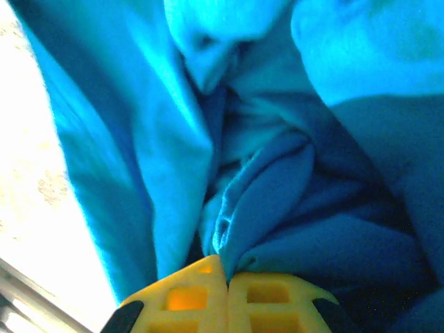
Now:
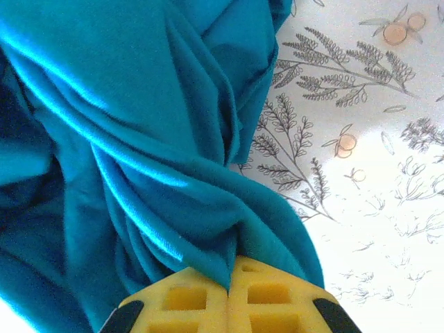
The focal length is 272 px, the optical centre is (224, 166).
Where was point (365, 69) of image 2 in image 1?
out of view
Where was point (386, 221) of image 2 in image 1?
out of view
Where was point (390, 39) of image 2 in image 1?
out of view
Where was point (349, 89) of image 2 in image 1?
out of view
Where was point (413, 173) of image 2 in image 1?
out of view
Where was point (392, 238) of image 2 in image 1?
out of view
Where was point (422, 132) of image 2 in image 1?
out of view
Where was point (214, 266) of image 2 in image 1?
on the gripper
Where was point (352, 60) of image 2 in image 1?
out of view
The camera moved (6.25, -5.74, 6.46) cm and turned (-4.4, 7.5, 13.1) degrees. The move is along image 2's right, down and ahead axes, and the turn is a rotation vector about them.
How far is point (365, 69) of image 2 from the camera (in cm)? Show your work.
Match in image 1: out of view, so can't triangulate
Depth ≈ 14.3 cm
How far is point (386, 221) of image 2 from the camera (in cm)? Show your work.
Match in image 1: out of view, so can't triangulate
Depth ≈ 15.5 cm
